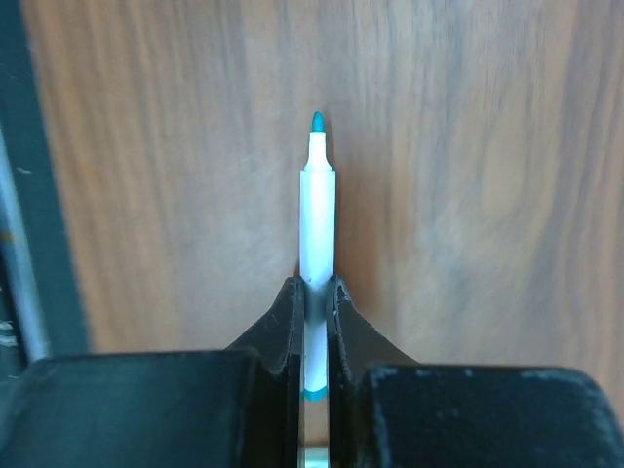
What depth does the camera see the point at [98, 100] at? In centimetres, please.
14.4 centimetres
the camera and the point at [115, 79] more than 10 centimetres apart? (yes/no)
Yes
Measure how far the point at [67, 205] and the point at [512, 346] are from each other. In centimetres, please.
19.3 centimetres
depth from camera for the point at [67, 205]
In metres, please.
0.155 metres
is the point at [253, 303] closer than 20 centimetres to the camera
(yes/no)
Yes
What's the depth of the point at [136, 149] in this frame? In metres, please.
0.148 metres
